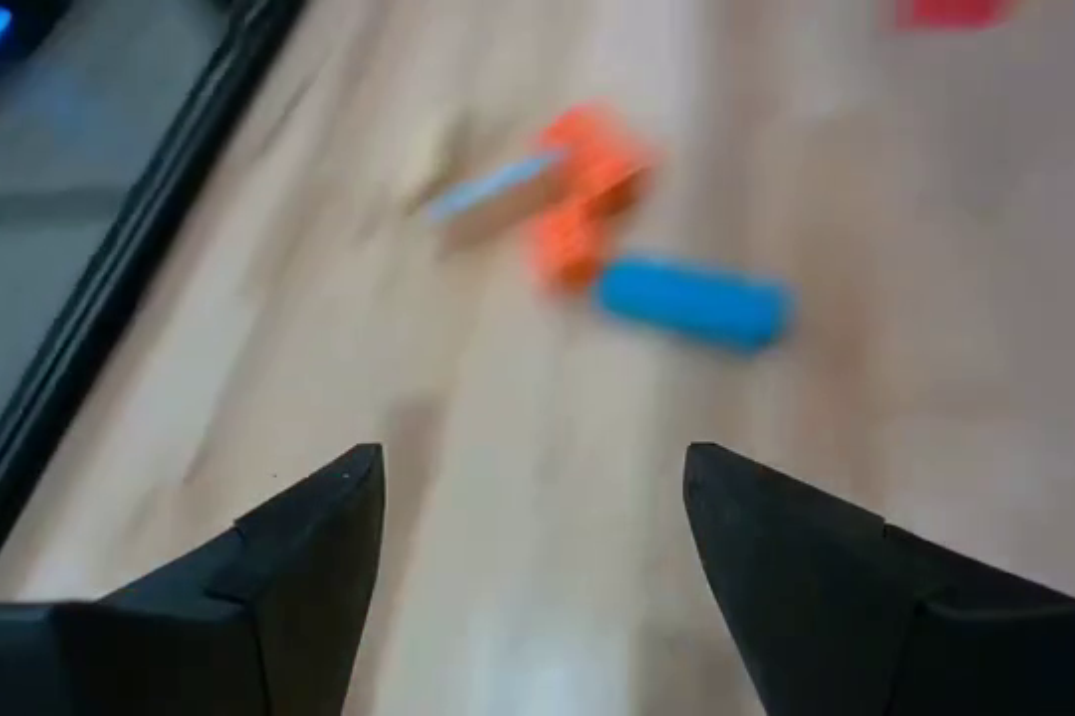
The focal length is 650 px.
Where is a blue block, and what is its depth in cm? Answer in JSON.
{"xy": [731, 309], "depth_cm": 26.5}
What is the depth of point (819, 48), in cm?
34.1
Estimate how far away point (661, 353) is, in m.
0.28
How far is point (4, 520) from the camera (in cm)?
33.1
